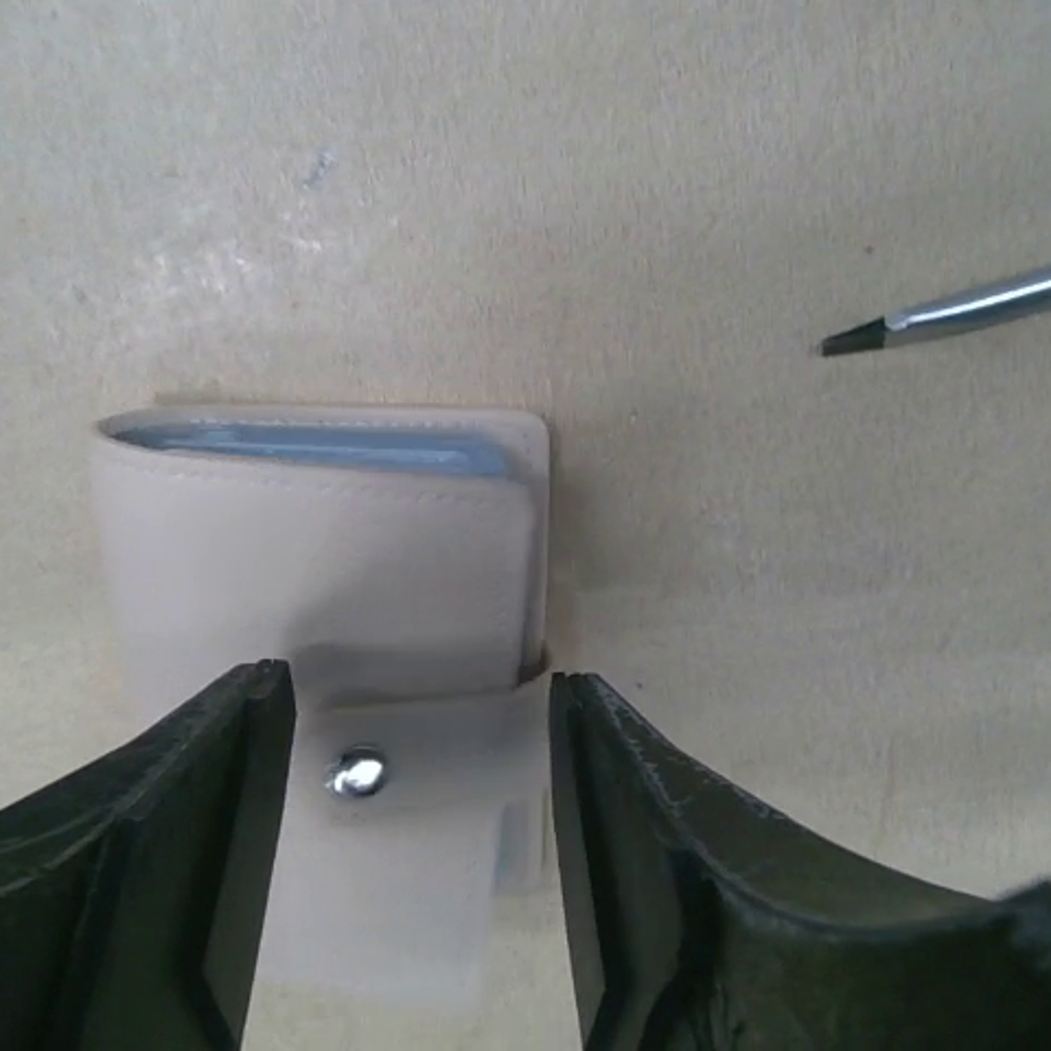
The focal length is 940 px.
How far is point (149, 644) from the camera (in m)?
0.16
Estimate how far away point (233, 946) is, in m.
0.11
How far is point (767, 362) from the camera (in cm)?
15.2
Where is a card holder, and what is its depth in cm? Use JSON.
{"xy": [353, 568], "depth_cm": 14.7}
